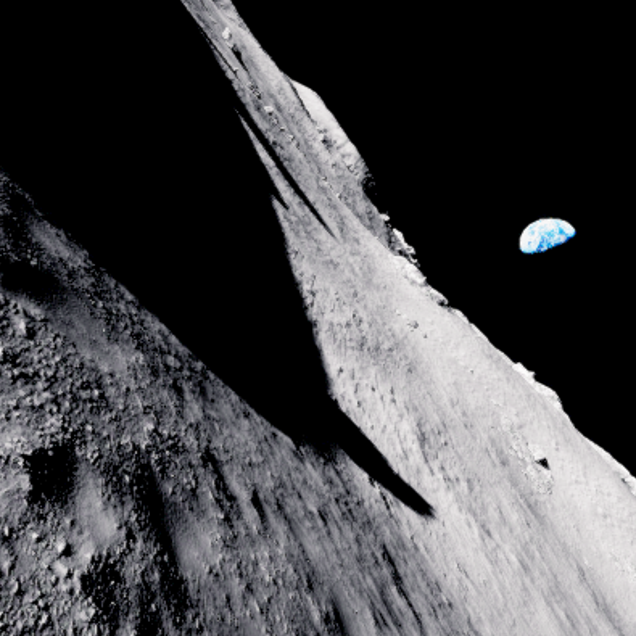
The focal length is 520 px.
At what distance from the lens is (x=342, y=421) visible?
86.0 feet

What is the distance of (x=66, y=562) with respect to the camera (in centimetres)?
269

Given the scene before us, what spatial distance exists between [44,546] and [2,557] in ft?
1.04

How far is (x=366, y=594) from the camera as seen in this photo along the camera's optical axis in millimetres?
9183

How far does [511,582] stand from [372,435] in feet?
36.7

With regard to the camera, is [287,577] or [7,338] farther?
[287,577]

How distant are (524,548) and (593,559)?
2272 cm

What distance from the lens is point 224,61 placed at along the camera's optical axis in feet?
245

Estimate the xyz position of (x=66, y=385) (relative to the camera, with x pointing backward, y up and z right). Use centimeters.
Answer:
(-408, -57, -210)

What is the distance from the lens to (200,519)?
4.78 meters

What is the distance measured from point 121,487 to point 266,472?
524 cm

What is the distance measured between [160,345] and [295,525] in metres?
3.64

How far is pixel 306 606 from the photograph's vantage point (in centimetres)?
587

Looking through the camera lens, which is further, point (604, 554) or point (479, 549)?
point (604, 554)

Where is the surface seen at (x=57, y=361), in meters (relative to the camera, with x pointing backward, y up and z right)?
(-4.21, -0.38, -2.25)

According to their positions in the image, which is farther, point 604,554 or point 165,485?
point 604,554

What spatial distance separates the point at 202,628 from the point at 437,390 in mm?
51733

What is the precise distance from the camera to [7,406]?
318 cm

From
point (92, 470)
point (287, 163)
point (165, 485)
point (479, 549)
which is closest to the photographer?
point (92, 470)

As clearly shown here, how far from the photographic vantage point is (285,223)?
47.8 metres

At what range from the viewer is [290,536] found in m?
7.32

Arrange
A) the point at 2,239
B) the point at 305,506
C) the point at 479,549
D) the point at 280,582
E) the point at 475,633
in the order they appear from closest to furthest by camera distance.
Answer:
the point at 2,239 → the point at 280,582 → the point at 305,506 → the point at 475,633 → the point at 479,549

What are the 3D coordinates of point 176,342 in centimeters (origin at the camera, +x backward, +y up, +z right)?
(-914, -48, -259)
